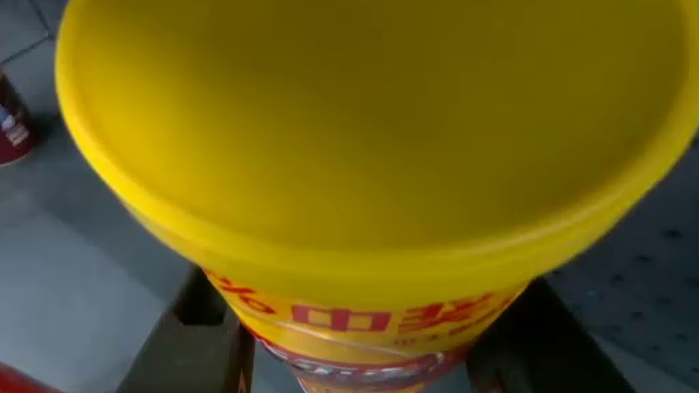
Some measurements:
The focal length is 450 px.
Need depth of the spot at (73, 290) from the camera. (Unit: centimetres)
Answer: 30.1 centimetres
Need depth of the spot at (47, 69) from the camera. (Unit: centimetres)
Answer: 44.7 centimetres
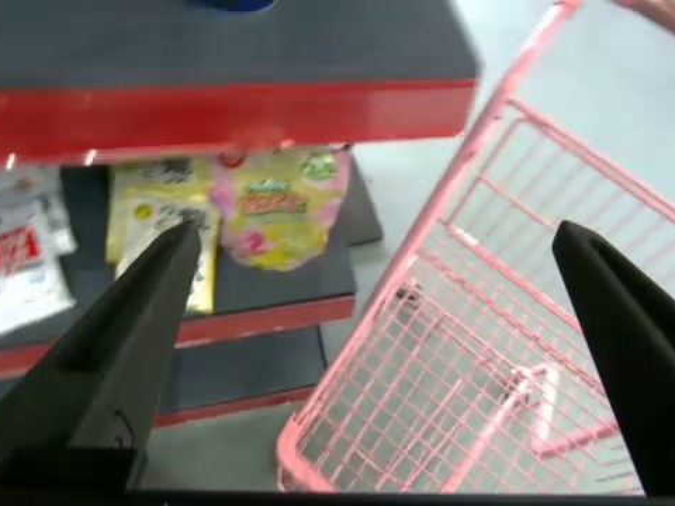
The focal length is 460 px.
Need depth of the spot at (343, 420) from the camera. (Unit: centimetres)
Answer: 104.1 centimetres
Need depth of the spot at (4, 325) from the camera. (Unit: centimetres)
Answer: 56.6 centimetres
